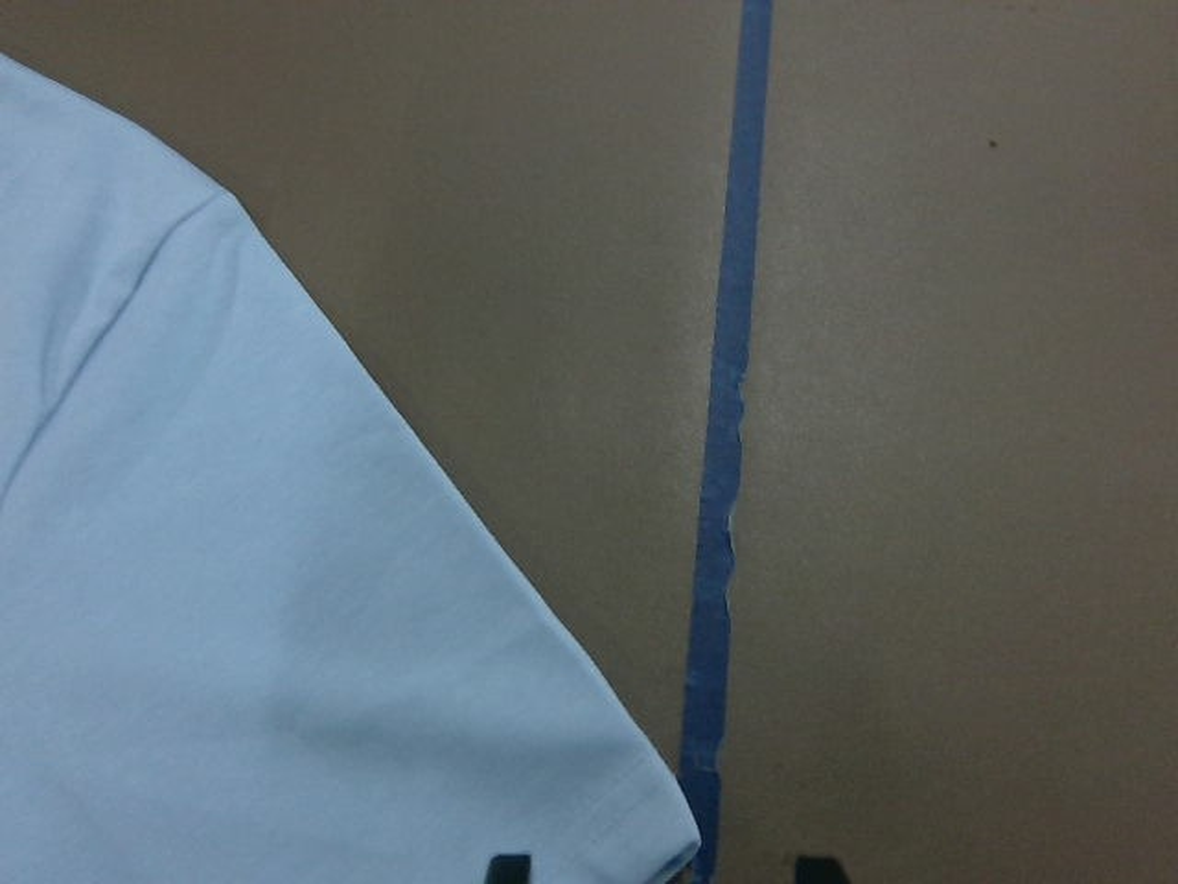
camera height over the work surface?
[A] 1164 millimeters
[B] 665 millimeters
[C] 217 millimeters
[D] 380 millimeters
C

